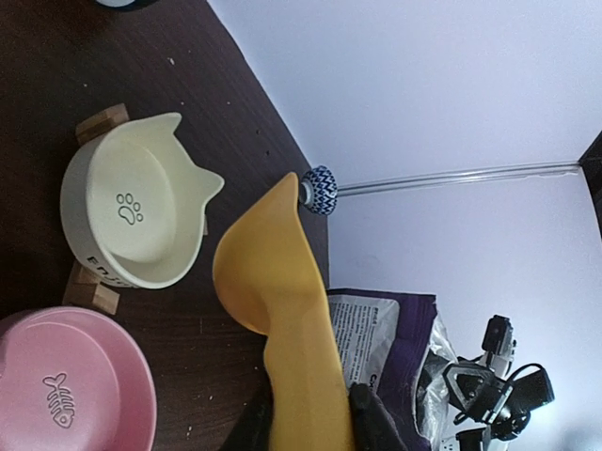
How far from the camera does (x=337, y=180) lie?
1032mm

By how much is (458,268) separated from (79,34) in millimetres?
1003

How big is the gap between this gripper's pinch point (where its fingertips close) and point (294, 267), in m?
0.05

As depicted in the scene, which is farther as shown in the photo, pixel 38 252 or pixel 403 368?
pixel 403 368

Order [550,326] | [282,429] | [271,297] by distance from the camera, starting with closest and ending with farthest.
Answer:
[282,429], [271,297], [550,326]

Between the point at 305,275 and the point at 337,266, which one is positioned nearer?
the point at 305,275

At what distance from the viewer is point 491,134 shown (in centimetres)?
77.4

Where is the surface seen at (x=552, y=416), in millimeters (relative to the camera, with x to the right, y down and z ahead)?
(727, 543, 645)

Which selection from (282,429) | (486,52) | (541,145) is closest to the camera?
(282,429)

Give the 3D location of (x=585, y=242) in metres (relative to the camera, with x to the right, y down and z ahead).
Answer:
(0.914, 0.025, 0.774)

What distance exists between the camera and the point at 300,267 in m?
0.12

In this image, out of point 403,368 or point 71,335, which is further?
point 403,368

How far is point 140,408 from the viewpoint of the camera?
0.18 meters

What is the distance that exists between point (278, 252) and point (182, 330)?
0.24 m

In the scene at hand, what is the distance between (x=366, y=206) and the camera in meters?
1.05

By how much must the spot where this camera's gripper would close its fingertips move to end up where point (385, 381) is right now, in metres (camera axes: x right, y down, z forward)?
(0.081, 0.104, 0.217)

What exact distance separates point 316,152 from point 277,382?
838 mm

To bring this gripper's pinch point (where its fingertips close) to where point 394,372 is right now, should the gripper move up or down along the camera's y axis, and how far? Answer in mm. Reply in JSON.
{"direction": "down", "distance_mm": 93}

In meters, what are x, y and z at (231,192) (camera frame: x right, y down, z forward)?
(-0.110, -0.061, 0.440)

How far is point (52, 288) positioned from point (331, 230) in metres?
0.93

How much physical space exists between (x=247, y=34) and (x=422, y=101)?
16.71 inches

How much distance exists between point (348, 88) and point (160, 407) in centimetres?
66.4

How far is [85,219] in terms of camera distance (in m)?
0.16

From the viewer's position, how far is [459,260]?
0.90 meters

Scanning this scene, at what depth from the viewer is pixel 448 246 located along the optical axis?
92.5 centimetres

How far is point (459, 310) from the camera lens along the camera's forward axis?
0.85 meters

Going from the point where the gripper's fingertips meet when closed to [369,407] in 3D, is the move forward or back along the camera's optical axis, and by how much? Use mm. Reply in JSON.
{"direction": "back", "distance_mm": 18}
